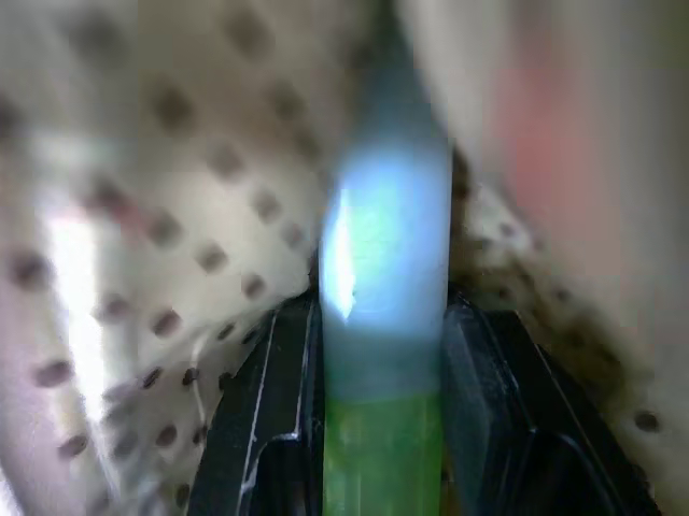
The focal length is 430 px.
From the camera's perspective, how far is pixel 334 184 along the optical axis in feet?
0.23

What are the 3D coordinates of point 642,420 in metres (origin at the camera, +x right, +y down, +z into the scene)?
(0.053, 0.029, 0.074)

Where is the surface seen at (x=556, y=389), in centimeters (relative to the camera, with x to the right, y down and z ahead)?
(3.3, 2.0, 6.4)

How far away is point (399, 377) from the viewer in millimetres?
82

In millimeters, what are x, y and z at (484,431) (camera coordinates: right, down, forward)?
(22, 26, 62)

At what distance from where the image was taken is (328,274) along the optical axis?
77 millimetres

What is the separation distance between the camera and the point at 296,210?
0.229 ft

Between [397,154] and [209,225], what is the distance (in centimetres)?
3.2

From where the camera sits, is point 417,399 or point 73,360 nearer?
point 73,360

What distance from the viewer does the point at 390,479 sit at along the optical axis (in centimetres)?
8.6

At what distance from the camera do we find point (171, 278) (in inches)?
2.54

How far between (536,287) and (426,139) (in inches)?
1.61

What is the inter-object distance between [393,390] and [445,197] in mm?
38

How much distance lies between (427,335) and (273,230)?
0.116 ft

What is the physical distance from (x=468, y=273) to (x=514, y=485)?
0.04 m

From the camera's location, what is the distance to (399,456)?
85 mm

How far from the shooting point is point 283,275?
7.5 centimetres

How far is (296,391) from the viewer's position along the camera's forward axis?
0.208 ft
